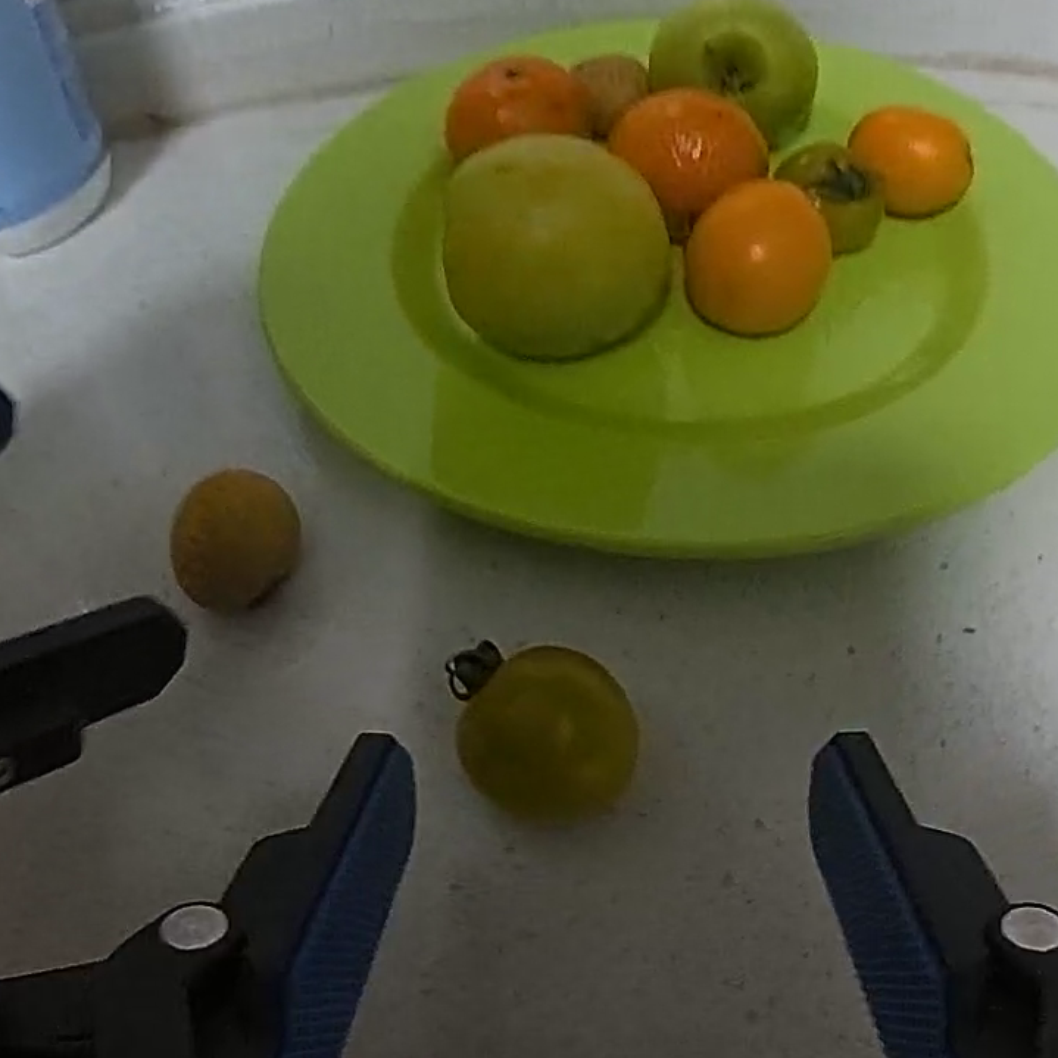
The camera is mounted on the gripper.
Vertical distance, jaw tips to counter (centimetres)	3
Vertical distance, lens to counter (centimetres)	15
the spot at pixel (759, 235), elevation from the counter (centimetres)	3
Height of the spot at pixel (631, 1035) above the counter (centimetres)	0
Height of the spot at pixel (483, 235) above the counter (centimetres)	4
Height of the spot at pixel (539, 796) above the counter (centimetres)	2
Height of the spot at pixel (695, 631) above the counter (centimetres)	0
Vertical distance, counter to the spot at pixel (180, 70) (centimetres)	2
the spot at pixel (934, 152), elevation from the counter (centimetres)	3
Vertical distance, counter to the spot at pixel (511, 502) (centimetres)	2
